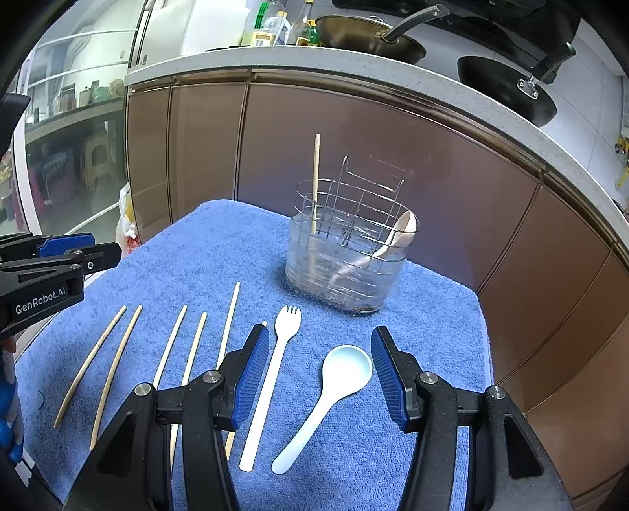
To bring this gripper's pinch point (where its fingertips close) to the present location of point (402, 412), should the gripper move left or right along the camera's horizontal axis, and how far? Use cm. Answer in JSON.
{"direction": "right", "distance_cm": 2.6}

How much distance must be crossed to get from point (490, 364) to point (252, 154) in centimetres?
56.0

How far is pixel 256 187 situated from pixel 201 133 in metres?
0.20

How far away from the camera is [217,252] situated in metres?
0.35

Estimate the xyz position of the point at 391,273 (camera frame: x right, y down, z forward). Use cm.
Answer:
(8.1, 0.7, 26.6)

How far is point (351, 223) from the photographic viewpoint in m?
0.28

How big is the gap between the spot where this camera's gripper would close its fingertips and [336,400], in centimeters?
11.9

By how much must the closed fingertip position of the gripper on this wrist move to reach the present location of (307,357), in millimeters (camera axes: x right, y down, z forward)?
(-15, 60, 119)

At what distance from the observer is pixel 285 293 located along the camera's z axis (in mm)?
315

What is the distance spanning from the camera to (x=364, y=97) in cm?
31.0

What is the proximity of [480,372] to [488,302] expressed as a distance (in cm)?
21.5

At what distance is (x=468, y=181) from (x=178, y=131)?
25.02 inches

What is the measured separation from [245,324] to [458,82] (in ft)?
1.46

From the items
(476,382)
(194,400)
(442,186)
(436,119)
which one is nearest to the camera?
(194,400)

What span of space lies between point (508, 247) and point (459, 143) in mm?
208

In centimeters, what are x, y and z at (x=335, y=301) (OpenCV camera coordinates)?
(1.9, 4.2, 30.1)

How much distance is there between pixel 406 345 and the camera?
0.934ft

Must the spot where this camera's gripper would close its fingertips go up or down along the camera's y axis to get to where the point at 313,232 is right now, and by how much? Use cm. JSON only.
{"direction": "up", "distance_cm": 7.8}

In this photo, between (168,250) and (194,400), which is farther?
(168,250)

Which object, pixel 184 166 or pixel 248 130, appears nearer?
pixel 248 130

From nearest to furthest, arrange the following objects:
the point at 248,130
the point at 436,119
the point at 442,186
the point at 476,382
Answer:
the point at 476,382, the point at 436,119, the point at 442,186, the point at 248,130

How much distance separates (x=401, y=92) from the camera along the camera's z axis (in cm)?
28.4

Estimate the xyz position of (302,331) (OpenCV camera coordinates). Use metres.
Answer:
(-0.021, 0.074, 0.274)

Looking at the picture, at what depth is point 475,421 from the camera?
0.199 ft

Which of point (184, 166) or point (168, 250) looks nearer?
point (168, 250)

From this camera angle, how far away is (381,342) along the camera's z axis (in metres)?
0.10

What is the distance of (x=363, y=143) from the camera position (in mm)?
355
